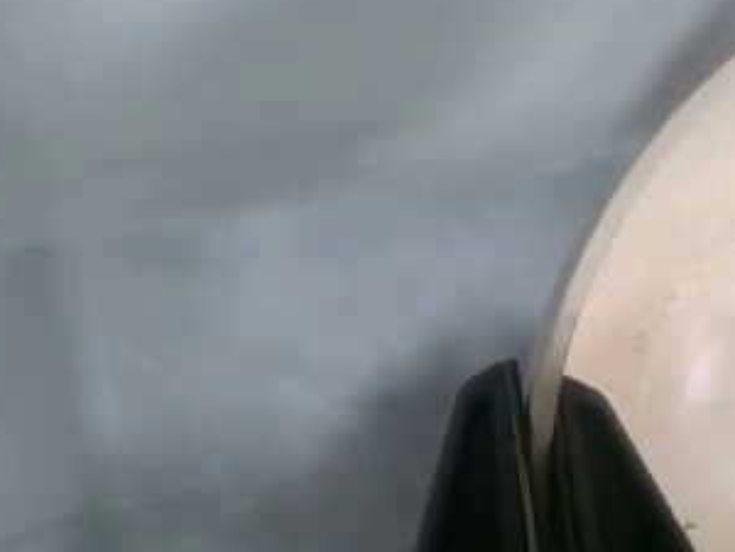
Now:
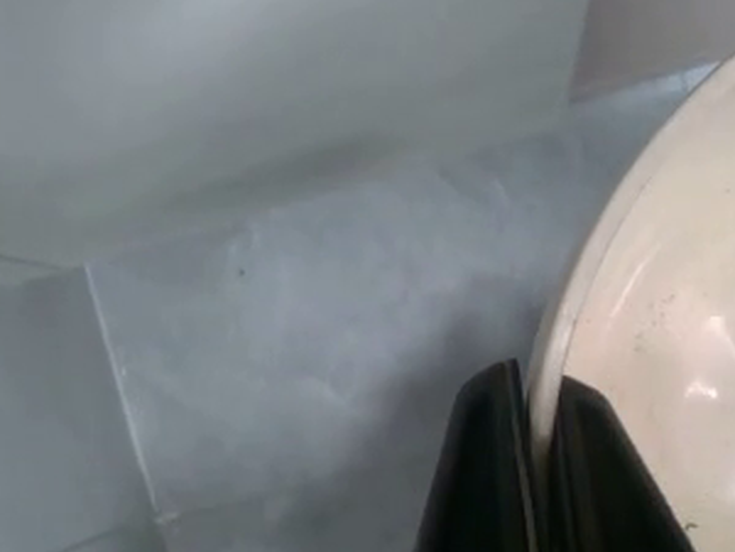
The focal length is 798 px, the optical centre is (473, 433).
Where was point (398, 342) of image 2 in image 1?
[382, 353]
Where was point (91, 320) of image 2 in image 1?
[65, 297]
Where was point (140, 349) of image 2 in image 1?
[114, 333]
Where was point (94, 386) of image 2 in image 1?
[63, 367]
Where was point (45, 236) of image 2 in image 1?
[49, 217]
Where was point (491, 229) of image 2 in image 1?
[485, 253]
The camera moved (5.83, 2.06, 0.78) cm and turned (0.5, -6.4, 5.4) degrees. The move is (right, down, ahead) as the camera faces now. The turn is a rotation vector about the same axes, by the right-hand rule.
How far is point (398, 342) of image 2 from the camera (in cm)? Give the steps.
In image 1: (382, 353)
Lens distortion: small
With the camera's turn undone = (382, 353) rotated by (-0.5, 6.4, -5.4) degrees = (465, 365)
Disparity in x = 465 - 398 = 67 px
Pixels from centre = 465 - 473 = -8 px
Depth = (focal length * move right - pixels from centre * move ahead) / disparity = (798 * 5.83 - (-8) * 0.78) / 67 = (4652.34 - (-6.24)) / 67 = 4658.58 / 67 = 69.5 cm
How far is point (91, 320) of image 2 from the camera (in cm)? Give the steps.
In image 1: (65, 297)
Lens distortion: small
With the camera's turn undone = (65, 297) rotated by (-0.5, 6.4, -5.4) degrees = (162, 344)
Disparity in x = 162 - 91 = 71 px
Pixels from centre = 162 - 473 = -311 px
Depth = (focal length * move right - pixels from centre * move ahead) / disparity = (798 * 5.83 - (-311) * 0.78) / 71 = (4652.34 - (-242.58)) / 71 = 4894.92 / 71 = 68.9 cm
